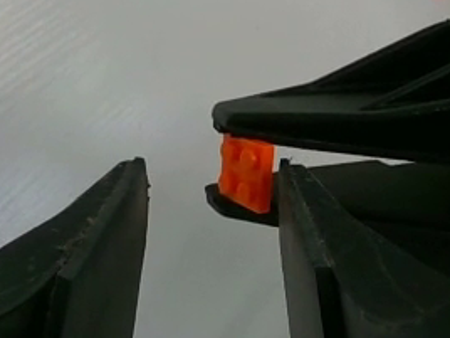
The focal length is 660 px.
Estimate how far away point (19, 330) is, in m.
0.064
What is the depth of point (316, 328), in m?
0.082
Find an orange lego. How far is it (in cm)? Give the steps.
Location: (245, 180)
Edge pixels: (243, 206), (249, 141)
Span in the image = √((249 − 243)² + (206 − 141)²) = 65 px
Actual span ≈ 1.6 cm
Depth = focal length × actual span ÷ span in the image = 660 × 1.6 ÷ 65 = 16.2 cm
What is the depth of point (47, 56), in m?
0.350
